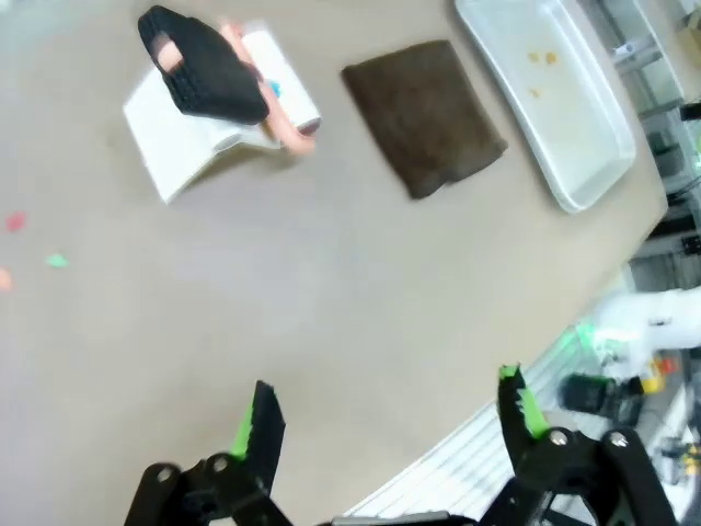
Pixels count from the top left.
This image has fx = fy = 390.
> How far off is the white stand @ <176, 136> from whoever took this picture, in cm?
around 28.0 centimetres
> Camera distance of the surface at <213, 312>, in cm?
around 33.0 centimetres
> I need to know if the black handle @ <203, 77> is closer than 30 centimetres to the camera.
yes
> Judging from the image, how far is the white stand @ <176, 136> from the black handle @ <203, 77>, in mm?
around 111 millimetres
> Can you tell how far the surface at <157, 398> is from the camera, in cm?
around 30.5 centimetres
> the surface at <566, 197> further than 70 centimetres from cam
no
